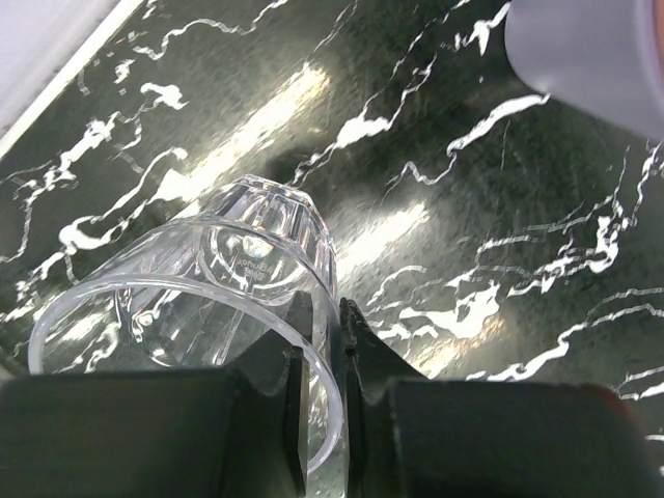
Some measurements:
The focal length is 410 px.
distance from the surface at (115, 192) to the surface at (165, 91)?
6.7 cm.
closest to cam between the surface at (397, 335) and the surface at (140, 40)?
The surface at (140, 40).
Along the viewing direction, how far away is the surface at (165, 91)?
20.9 cm.
